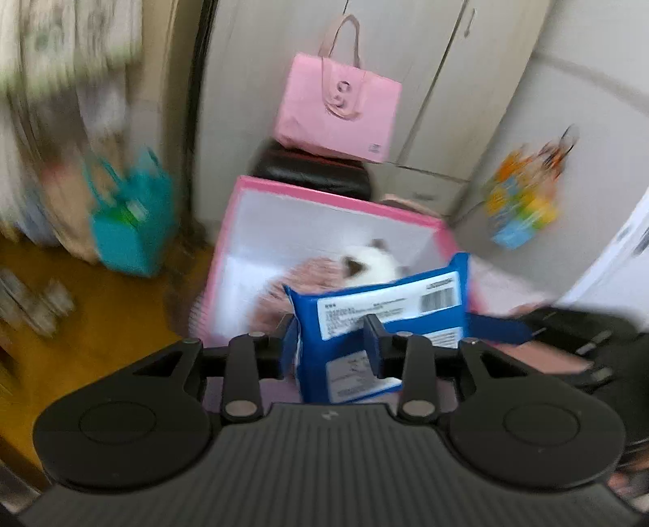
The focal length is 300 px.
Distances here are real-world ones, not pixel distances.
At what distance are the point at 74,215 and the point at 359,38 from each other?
99.4 cm

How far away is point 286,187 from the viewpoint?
25.8cm

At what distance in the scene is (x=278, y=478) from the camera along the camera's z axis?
0.135 feet

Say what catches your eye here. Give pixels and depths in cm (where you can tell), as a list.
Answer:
- blue soft pack (377, 308): 15.0 cm
- open pink box (323, 226): 28.7 cm
- white plush (373, 260): 27.5 cm
- pink floral toy (292, 280)
- teal bag (130, 227): 66.8 cm

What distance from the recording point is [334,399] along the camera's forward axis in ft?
0.473

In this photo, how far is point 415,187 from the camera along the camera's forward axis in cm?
112.9

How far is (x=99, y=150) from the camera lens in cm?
72.6

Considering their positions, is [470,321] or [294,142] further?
[294,142]

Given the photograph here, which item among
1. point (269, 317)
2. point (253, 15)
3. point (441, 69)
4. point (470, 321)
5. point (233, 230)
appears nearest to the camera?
point (470, 321)

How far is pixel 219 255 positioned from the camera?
181 millimetres

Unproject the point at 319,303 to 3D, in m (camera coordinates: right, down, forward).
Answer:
(-0.004, 0.025, 0.141)

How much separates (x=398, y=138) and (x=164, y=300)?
39.47 inches

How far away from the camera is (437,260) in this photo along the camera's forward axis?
0.944 ft

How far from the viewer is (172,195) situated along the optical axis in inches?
36.32

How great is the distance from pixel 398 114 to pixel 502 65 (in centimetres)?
45.4

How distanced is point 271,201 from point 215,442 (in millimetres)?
234

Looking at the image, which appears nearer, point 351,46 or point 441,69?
point 351,46

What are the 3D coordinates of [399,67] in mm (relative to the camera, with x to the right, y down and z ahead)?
(220, -561, 789)
